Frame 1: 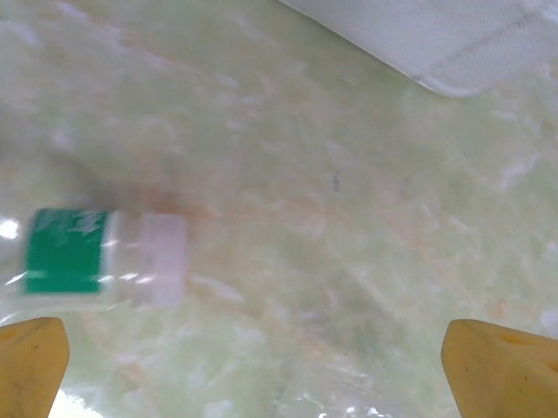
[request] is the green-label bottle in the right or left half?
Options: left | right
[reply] left
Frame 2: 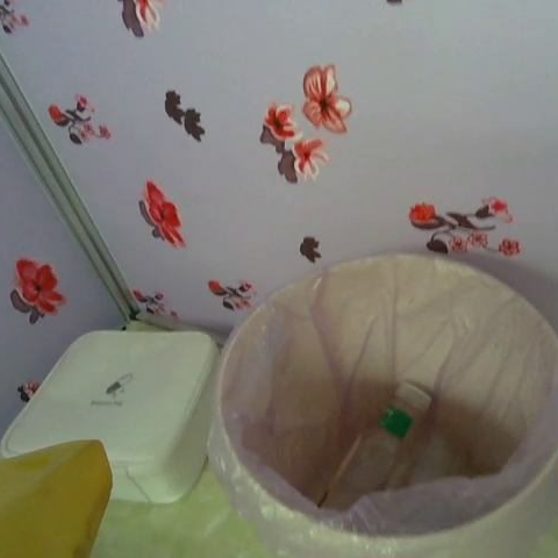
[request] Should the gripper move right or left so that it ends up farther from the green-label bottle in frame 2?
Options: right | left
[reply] left
